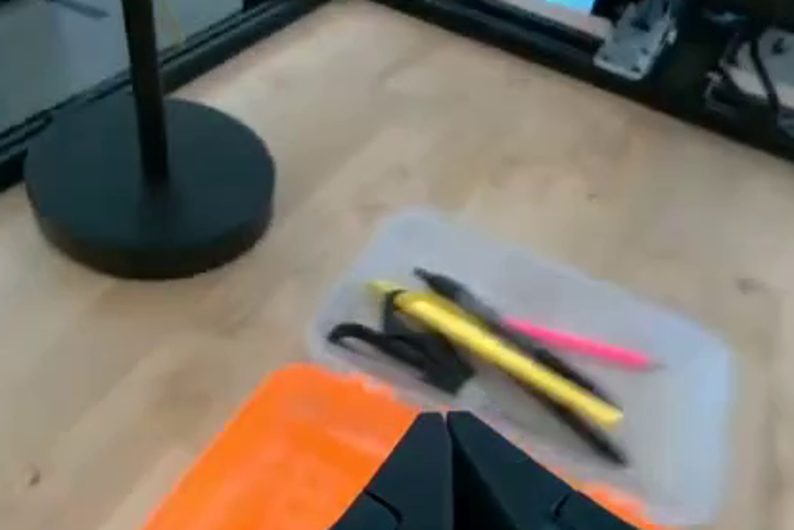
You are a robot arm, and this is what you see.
The gripper's remaining advance to be level with the pink pen at x=580, y=340 is 256 millimetres.
The straight-line distance between the gripper tips and the yellow pen at x=503, y=348 is 246 millimetres.
The pink pen at x=580, y=340 is positioned to the gripper's right.
